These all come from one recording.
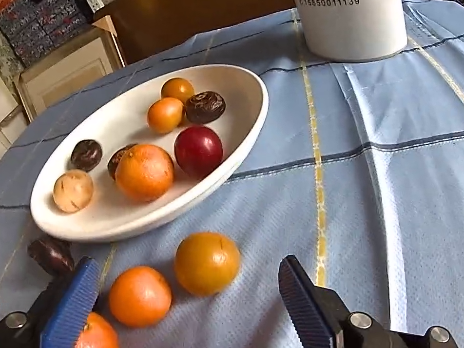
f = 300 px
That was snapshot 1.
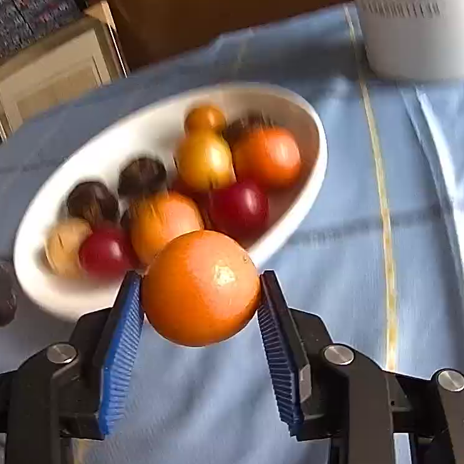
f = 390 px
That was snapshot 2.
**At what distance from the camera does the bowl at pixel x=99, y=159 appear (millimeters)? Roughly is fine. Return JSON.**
{"result_mm": 381}

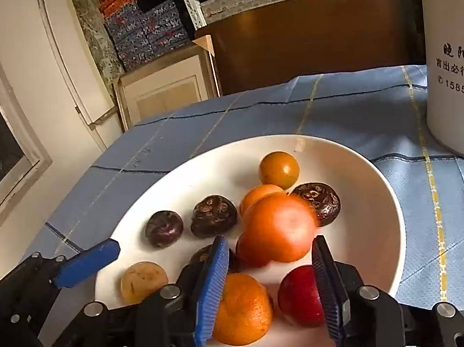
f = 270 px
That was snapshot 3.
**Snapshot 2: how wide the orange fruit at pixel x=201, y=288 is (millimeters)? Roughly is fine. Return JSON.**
{"result_mm": 36}

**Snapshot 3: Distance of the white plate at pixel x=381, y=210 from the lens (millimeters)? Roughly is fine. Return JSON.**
{"result_mm": 179}

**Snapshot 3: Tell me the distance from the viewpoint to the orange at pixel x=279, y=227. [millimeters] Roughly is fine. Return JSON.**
{"result_mm": 176}

